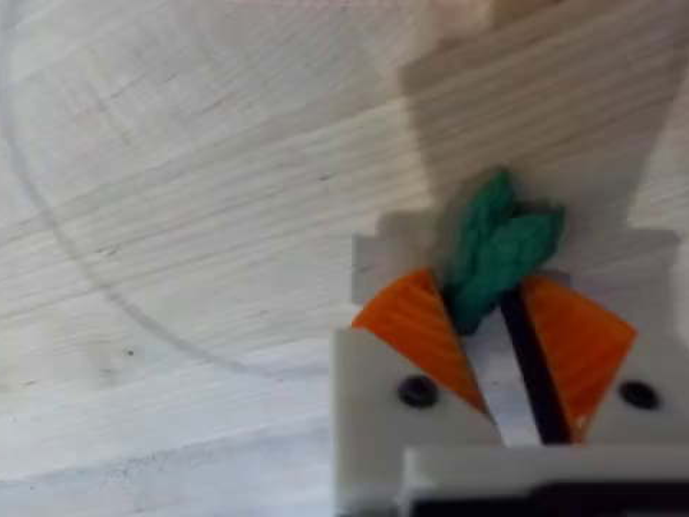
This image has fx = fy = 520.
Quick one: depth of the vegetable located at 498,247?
The depth is 19.1cm.

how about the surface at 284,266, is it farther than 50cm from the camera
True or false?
false

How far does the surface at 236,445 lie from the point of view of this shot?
About 27.1cm from the camera.

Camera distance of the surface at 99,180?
Roughly 20.8cm from the viewpoint.

